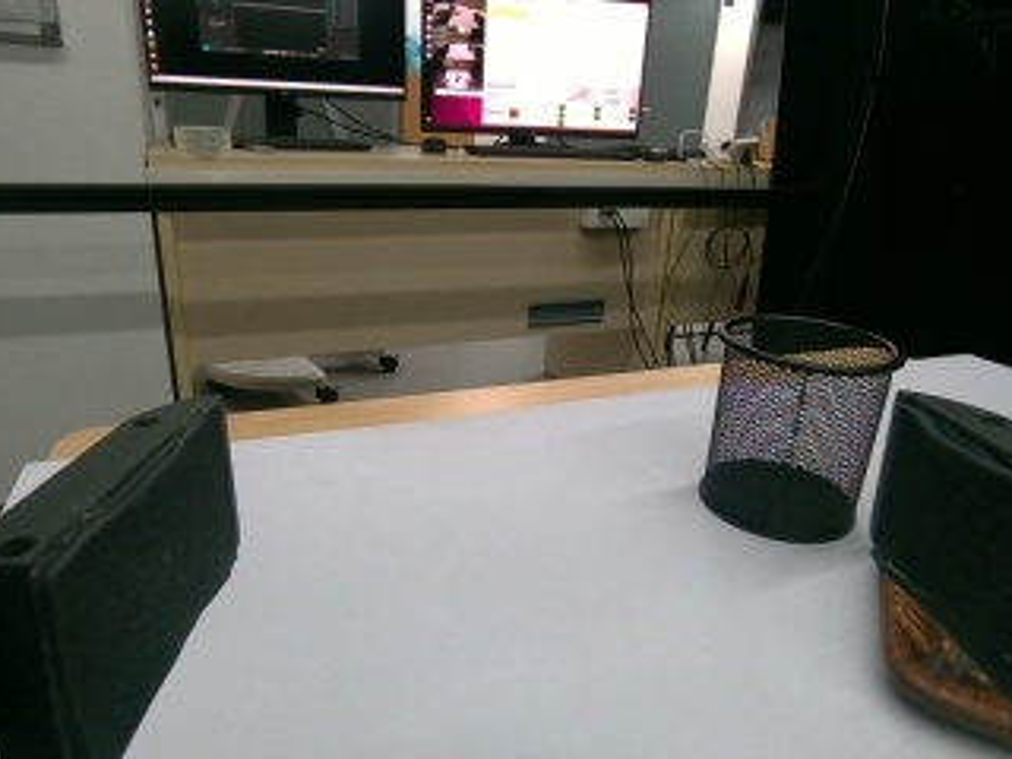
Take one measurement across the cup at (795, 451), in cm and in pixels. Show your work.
Actual size ≈ 12.4 cm
Endpoints: (783, 538), (814, 322)
Apparent size = √((814 − 783)² + (538 − 322)²) = 218 px
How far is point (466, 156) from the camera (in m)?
1.573
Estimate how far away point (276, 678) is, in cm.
25.4
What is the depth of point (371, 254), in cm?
148.3
